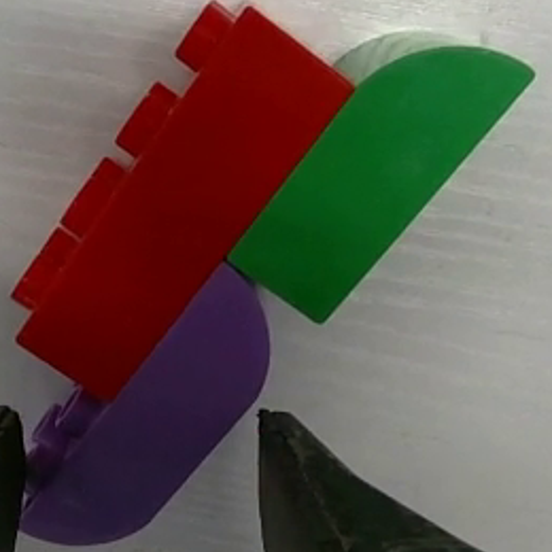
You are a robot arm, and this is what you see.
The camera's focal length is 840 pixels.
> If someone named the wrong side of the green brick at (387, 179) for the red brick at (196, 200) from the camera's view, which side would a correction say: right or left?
left
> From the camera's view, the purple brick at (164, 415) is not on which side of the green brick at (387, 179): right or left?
right
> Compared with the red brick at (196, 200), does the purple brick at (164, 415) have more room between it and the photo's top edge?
yes
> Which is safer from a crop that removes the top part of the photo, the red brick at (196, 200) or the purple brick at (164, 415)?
the purple brick
